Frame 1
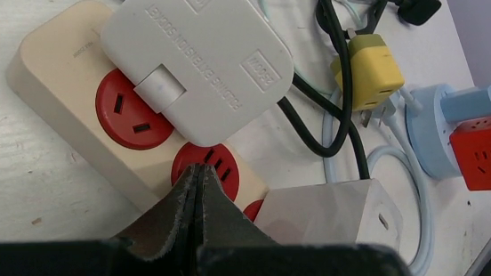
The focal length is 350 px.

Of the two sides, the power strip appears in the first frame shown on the left.
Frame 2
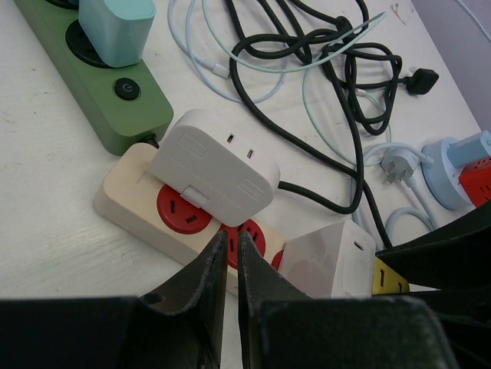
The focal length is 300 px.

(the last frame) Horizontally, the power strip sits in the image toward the left.
